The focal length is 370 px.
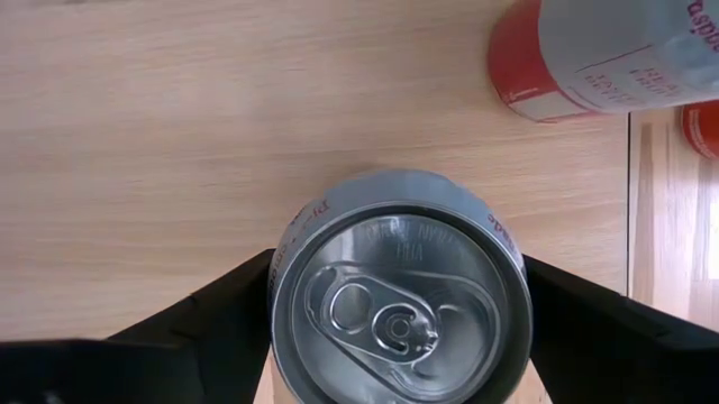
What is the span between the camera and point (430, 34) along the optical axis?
0.619 feet

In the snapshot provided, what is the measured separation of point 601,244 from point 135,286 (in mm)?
264

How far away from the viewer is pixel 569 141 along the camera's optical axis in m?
0.200

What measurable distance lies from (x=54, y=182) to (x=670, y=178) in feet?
1.260

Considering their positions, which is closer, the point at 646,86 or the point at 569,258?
the point at 646,86

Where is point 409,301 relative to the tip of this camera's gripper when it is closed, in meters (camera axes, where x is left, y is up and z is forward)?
(0.001, -0.003, -0.030)

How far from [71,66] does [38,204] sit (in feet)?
0.243

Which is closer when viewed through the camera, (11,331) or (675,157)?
(11,331)

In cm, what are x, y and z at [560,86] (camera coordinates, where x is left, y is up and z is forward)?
(-7.6, 4.5, 14.2)

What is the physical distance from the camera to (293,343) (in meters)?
0.081

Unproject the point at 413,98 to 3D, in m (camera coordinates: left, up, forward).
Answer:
(-0.025, 0.055, 0.193)

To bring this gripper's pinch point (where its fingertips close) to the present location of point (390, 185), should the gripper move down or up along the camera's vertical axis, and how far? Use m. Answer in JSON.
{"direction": "up", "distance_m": 0.022}

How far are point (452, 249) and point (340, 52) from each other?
142 millimetres

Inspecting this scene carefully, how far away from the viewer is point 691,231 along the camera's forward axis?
0.860 feet

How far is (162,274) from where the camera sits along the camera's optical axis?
198 mm

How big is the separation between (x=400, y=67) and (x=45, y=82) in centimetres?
18.0

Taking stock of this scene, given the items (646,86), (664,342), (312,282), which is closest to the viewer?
(664,342)

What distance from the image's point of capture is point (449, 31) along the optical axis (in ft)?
0.620

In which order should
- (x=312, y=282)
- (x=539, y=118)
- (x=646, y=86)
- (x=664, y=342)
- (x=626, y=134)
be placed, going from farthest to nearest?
(x=626, y=134)
(x=539, y=118)
(x=646, y=86)
(x=312, y=282)
(x=664, y=342)

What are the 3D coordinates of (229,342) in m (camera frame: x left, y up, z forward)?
(0.027, -0.027, 0.070)

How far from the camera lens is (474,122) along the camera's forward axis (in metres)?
0.196

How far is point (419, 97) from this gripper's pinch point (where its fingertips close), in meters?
0.113

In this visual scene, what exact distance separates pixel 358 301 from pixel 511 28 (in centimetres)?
15.0

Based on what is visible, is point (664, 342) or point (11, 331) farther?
point (11, 331)

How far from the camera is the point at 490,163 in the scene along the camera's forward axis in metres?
0.200

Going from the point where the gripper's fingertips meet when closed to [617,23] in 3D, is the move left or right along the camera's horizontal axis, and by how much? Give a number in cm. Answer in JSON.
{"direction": "right", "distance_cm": 5.9}

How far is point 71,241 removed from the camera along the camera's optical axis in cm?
19.3
